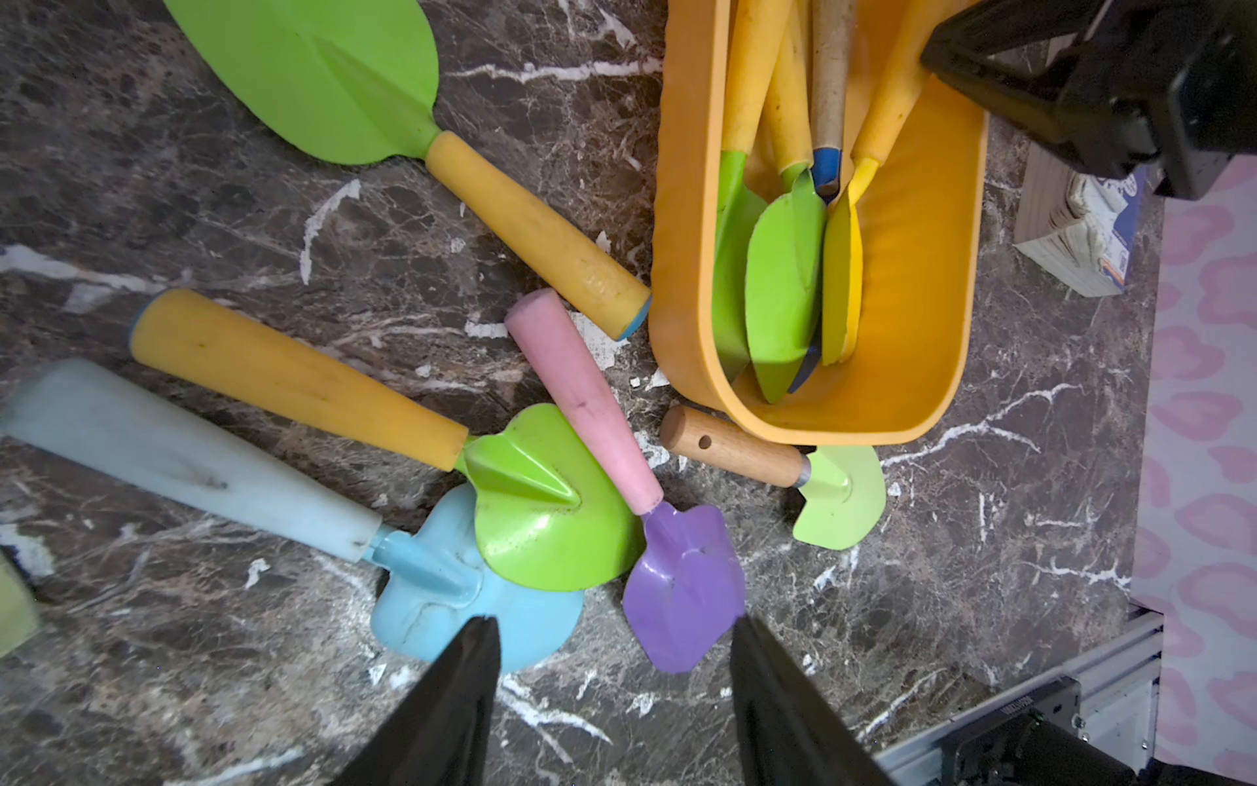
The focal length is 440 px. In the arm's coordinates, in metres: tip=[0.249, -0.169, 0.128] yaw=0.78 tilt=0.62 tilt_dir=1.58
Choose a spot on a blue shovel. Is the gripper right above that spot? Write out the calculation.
Blue shovel: at (172, 440)
Where the gripper would land: (515, 519)
Error right in the image ≈ -0.104 m
Error up in the image ≈ 0.036 m
Image right, in the arm's axes = (cos(yaw), sin(yaw)) = (cos(0.78), sin(0.78)) = (0.711, 0.703)
Image up, in the arm's axes = (-sin(yaw), cos(yaw)) = (-0.703, 0.711)
Move = error right × image right + error up × image up = -0.104 × (0.711, 0.703) + 0.036 × (-0.703, 0.711) = (-0.099, -0.048) m
Target = tip + move = (0.249, -0.169) + (-0.099, -0.048) = (0.150, -0.217) m
Length of the move = √((-0.099)² + (-0.048)²) = 0.110 m
Lined up (within 0.02 m)? 0.110 ≥ 0.02, so no
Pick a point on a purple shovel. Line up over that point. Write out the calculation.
Purple shovel: at (687, 580)
Where the gripper would land: (515, 519)
Error right in the image ≈ 0.083 m
Error up in the image ≈ -0.040 m
Image right, in the arm's axes = (cos(yaw), sin(yaw)) = (cos(0.78), sin(0.78)) = (0.711, 0.703)
Image up, in the arm's axes = (-sin(yaw), cos(yaw)) = (-0.703, 0.711)
Move = error right × image right + error up × image up = 0.083 × (0.711, 0.703) + (-0.040) × (-0.703, 0.711) = (0.087, 0.030) m
Target = tip + move = (0.249, -0.169) + (0.087, 0.030) = (0.336, -0.139) m
Length of the move = √(0.087² + 0.030²) = 0.092 m
Lined up to begin with (within 0.02 m)? 0.092 ≥ 0.02, so no
